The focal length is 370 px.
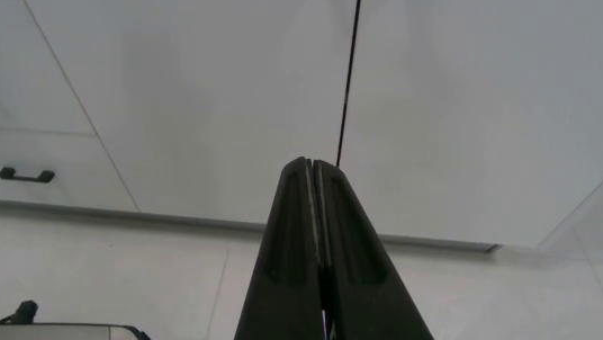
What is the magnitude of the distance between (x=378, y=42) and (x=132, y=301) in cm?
66.4

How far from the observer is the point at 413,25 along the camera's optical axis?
42.0 cm

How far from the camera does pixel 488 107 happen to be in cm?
49.7

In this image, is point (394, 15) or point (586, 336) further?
point (586, 336)

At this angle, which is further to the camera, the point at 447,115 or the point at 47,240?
the point at 47,240

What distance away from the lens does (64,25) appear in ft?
1.446

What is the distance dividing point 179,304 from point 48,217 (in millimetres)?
408

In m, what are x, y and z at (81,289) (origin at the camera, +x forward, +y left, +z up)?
(0.730, 0.459, -0.250)

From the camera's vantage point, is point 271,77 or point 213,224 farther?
point 213,224

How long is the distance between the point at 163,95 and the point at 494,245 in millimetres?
750

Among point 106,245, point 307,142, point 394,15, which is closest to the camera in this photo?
point 394,15

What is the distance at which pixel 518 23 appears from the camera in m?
0.413

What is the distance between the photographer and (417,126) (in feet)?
1.733

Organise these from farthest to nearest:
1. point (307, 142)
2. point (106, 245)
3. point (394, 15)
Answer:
point (106, 245) → point (307, 142) → point (394, 15)

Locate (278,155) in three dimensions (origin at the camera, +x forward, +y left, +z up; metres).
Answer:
(0.595, 0.039, 0.021)

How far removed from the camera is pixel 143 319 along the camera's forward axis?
69.7 centimetres

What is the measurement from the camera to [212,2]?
41.5cm

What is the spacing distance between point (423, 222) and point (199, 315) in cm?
47.1

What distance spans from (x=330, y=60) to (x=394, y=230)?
0.395 metres

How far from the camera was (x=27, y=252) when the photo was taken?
30.70 inches

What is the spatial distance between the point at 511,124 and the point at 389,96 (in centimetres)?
17.6

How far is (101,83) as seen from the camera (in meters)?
0.504

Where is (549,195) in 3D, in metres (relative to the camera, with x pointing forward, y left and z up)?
(0.620, -0.407, -0.043)
